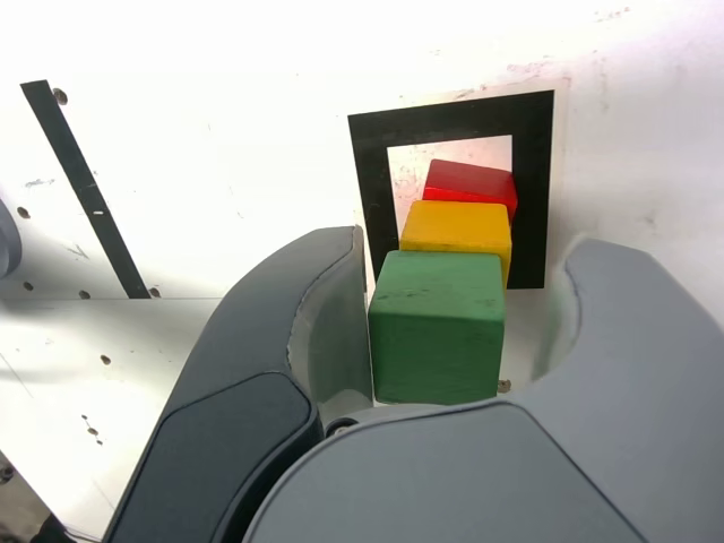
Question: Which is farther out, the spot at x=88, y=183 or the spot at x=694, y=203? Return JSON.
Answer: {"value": "spot at x=88, y=183"}

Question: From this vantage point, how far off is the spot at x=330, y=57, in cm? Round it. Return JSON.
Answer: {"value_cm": 21}

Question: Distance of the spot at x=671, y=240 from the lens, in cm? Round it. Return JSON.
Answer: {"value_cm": 22}

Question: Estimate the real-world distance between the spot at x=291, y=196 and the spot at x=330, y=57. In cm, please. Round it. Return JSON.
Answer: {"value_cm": 8}

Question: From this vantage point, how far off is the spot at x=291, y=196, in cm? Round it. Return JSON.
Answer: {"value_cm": 25}

